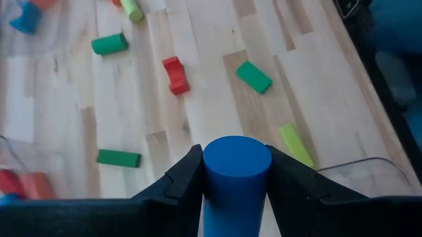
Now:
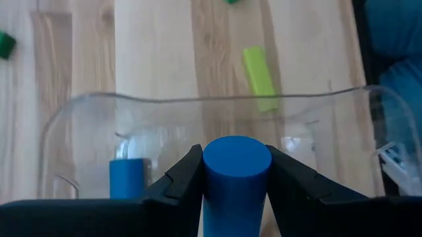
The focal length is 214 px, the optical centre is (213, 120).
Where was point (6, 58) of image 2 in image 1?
[139, 167]
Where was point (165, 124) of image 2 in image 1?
hidden
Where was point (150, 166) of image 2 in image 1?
hidden
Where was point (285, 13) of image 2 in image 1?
[307, 89]
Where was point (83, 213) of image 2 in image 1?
on the gripper
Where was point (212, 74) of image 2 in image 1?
hidden
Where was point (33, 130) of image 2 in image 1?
hidden
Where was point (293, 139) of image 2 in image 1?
hidden
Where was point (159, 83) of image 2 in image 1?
hidden
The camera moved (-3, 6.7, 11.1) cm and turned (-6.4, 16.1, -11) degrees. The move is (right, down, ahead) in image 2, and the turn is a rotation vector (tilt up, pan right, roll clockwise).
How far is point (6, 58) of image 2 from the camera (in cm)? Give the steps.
In image 1: (139, 167)
Lens distortion: small
With the camera's turn undone = (139, 167) rotated by (6.4, -16.1, 11) degrees = (58, 125)
Shift in y = 125 − 58 = 67 px
Pixels from centre = 125 − 120 = 5 px
Depth = (focal length × move down − pixels from centre × move ahead) / shift = (214 × 6.7 − 5 × 11.1) / 67 = (1433.8 − 55.5) / 67 = 1378.3 / 67 = 20.6 cm
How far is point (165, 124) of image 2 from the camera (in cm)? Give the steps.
In image 1: hidden, so can't triangulate
Estimated depth ≈ 23.1 cm
